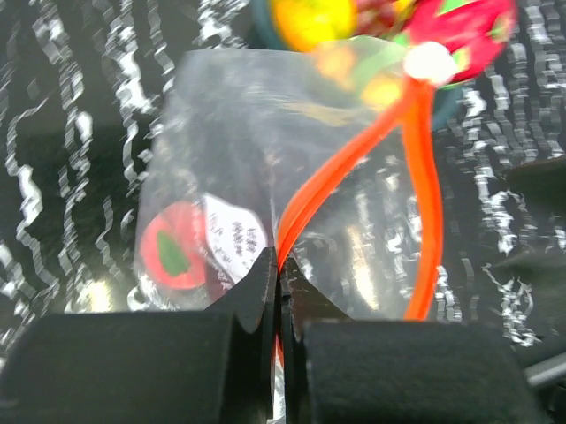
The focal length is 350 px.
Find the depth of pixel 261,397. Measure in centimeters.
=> Approx. 7.2 centimeters.
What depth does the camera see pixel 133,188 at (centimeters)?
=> Approx. 34.5 centimeters.
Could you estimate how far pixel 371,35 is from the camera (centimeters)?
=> Approx. 35.7 centimeters.
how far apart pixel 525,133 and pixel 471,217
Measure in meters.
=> Approx. 0.168 meters.
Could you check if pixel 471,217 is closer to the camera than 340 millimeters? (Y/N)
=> N.
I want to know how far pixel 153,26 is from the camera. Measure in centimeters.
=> Approx. 36.7 centimeters.
